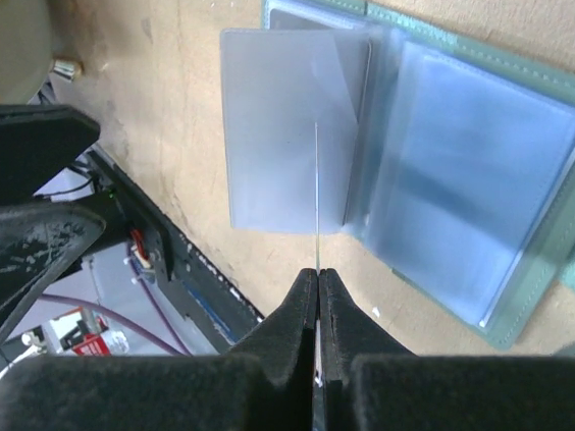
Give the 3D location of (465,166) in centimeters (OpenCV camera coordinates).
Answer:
(6.0, -1.7, 14.6)

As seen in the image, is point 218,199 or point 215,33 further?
point 218,199

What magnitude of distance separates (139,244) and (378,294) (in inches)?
13.91

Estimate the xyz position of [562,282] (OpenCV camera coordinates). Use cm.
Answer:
(9.2, 2.2, 13.9)

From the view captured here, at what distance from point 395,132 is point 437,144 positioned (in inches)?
0.73

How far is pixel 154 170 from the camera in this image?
0.43 metres

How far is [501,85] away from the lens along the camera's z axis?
0.414 ft

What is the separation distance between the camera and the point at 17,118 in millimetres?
143

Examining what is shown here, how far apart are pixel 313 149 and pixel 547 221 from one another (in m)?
0.09

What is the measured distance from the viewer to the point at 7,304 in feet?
0.44

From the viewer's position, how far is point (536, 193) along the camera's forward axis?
0.13m

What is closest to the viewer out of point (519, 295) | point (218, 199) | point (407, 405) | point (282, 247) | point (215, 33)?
point (407, 405)

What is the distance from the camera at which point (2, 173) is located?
0.15 m

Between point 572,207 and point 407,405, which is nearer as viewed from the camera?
point 407,405

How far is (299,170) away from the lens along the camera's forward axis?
18.5cm

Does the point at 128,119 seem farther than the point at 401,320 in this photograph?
Yes

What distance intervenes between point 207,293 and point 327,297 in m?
0.33

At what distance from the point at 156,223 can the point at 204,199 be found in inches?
4.70

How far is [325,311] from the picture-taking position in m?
0.10

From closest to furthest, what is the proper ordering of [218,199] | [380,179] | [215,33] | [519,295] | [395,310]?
[519,295] → [380,179] → [395,310] → [215,33] → [218,199]

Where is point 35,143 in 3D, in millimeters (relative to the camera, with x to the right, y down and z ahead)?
(-81, -23, 149)

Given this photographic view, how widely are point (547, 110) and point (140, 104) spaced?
0.34m

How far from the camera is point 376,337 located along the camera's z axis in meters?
0.08
